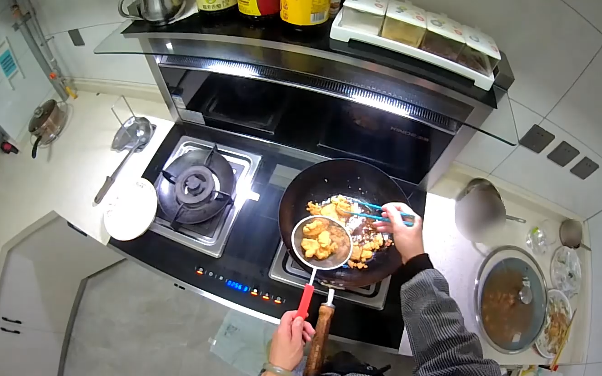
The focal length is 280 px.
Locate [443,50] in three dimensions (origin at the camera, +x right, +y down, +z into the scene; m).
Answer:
(0.242, -0.243, 0.398)

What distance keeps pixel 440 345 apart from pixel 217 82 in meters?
1.055

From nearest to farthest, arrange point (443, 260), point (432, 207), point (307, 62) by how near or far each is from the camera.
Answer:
point (307, 62) < point (443, 260) < point (432, 207)

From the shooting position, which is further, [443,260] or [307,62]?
[443,260]

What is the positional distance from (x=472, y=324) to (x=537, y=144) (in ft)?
1.785

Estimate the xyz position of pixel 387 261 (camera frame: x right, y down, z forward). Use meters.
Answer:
(0.218, 0.186, 0.670)

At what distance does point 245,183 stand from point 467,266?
713 millimetres

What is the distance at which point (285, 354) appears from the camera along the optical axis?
1.395ft

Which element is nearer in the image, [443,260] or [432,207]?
[443,260]

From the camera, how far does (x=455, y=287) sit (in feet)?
2.203

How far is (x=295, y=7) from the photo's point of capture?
0.404 m

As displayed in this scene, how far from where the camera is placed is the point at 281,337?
1.464 feet

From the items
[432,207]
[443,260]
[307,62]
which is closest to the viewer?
[307,62]

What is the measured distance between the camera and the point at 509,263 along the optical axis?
24.29 inches

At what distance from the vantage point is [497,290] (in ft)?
1.963

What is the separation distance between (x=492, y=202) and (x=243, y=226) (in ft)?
2.446

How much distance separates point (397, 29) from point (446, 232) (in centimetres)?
60.3

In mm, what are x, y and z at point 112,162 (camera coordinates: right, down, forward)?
(-668, -97, 823)

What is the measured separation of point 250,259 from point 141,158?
0.519 meters

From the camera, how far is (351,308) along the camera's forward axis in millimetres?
844

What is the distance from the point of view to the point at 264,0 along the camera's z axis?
0.446 meters

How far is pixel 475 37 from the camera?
362 mm

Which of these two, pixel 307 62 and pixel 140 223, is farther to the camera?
pixel 140 223
